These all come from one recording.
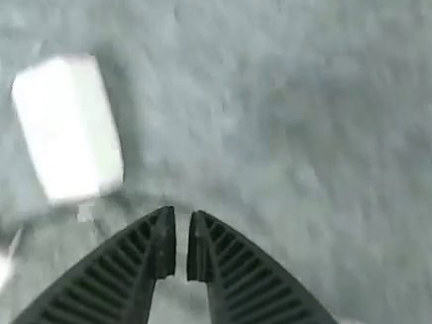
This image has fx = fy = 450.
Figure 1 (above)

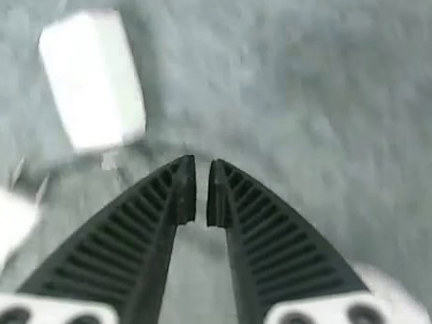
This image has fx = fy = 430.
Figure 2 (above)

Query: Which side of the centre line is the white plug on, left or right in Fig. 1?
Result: Left.
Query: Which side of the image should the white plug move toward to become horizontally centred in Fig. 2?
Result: Right.
